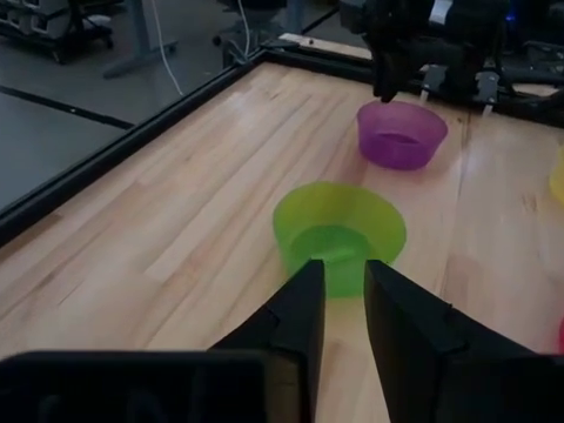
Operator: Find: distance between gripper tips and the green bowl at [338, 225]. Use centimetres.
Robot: The fingertips are 28.9 cm from the green bowl.
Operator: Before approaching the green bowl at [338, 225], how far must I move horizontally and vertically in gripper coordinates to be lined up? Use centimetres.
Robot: Shift 1.5 cm right and 8.9 cm down.
